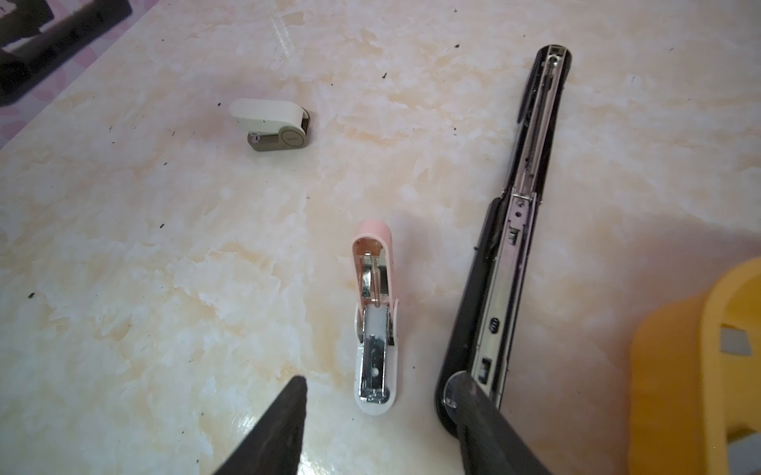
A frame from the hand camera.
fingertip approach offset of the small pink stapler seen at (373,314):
0.071 metres
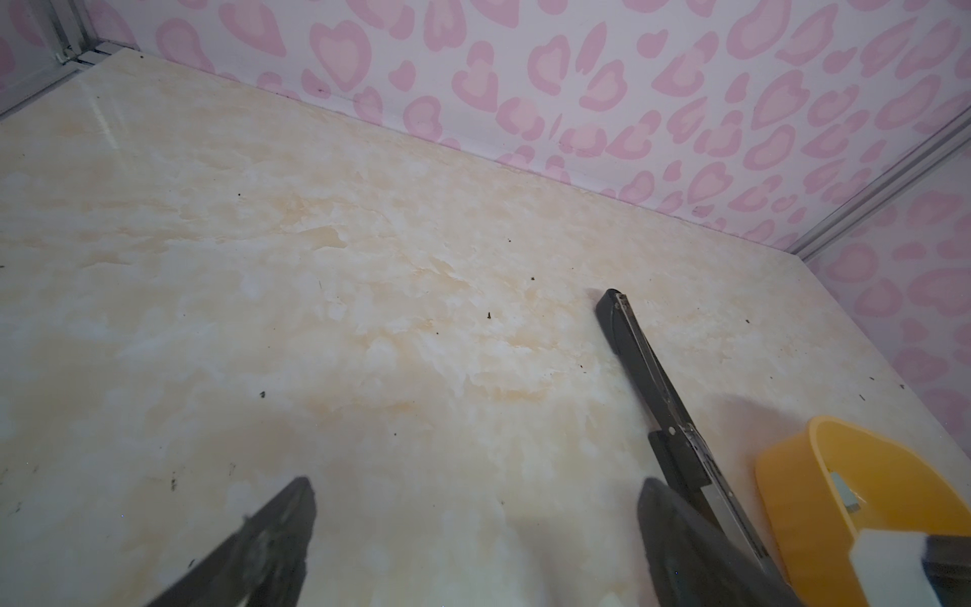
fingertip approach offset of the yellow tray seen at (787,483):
0.123 metres
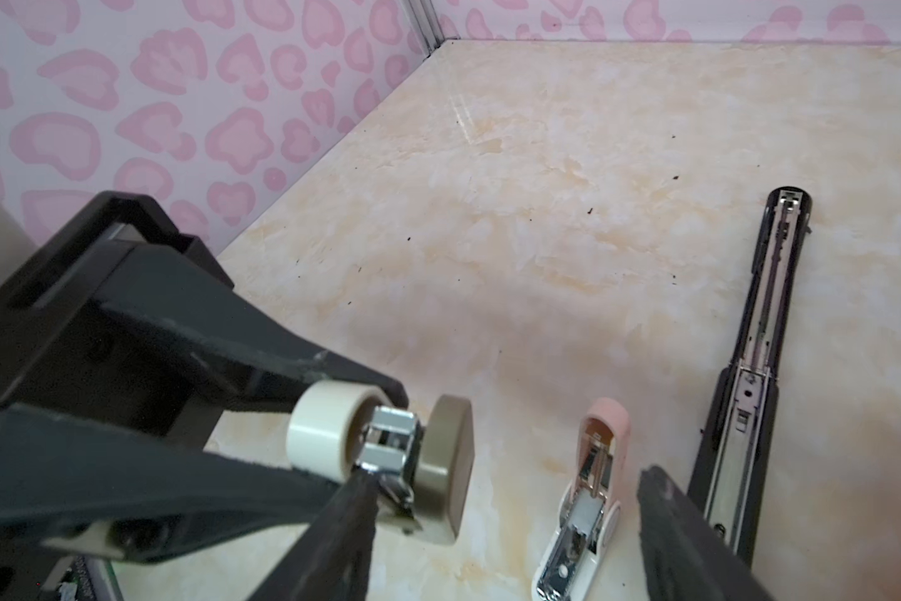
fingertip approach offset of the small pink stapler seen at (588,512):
0.083 metres
